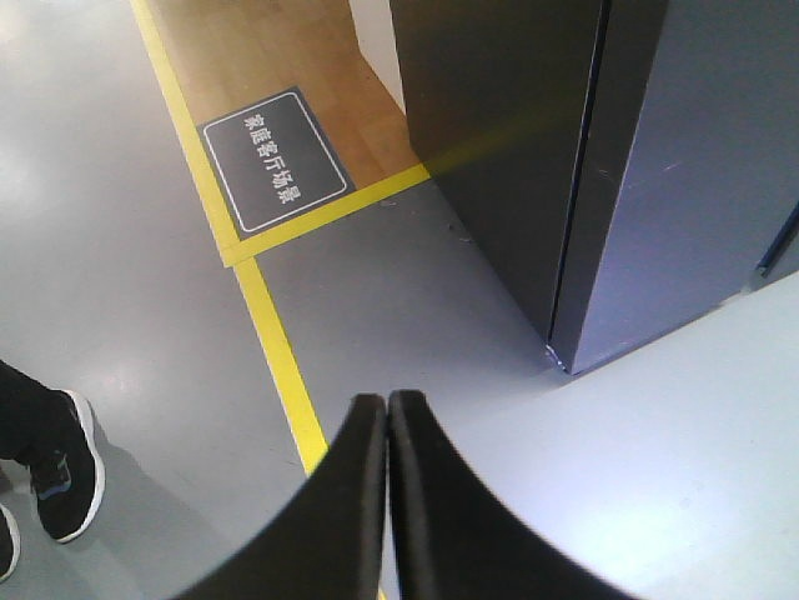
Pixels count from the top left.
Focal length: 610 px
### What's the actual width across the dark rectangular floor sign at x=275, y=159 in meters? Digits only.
0.281

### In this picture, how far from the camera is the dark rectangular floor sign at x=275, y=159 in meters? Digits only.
1.526

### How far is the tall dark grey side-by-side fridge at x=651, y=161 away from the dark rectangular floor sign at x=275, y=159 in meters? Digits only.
1.047

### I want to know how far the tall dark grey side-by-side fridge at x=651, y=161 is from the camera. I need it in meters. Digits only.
0.652

